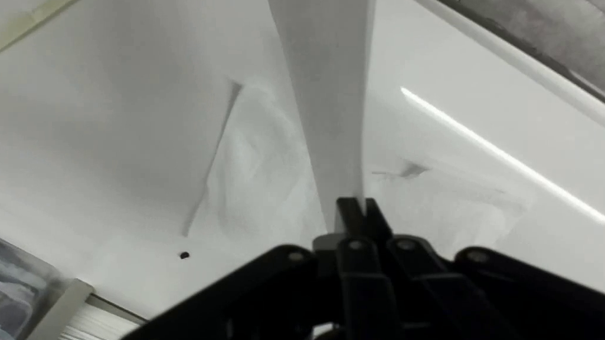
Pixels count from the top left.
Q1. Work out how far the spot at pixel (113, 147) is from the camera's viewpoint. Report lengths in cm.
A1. I'd say 40.8 cm.

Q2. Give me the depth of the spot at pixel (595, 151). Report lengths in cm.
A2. Around 38.0 cm.

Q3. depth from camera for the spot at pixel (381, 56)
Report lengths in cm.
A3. Estimated at 35.6 cm.

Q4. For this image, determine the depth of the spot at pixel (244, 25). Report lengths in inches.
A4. 13.8 in or so.

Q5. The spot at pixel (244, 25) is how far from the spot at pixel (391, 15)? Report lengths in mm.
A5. About 115 mm.

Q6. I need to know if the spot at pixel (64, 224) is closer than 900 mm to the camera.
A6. yes

